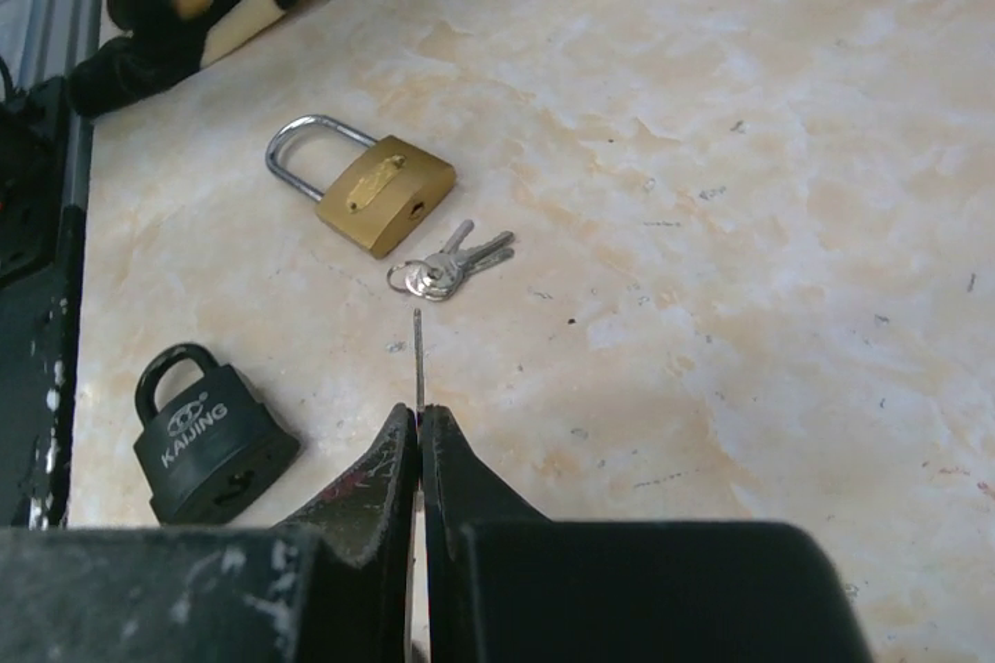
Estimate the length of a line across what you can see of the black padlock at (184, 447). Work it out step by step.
Physical size ~ 5.1 cm
Edge pixels: (147, 481), (249, 390)
Size in pixels = sqrt((249 - 147)**2 + (481 - 390)**2) = 137 px
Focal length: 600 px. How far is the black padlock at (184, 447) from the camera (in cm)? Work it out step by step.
Distance = focal length * physical size / size in pixels = 600 * 5.1 / 137 = 22.3 cm
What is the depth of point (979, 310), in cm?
19.4
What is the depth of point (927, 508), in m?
0.172
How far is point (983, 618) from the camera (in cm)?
15.8
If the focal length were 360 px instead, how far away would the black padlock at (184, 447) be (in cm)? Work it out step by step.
Distance = focal length * physical size / size in pixels = 360 * 5.1 / 137 = 13.4 cm
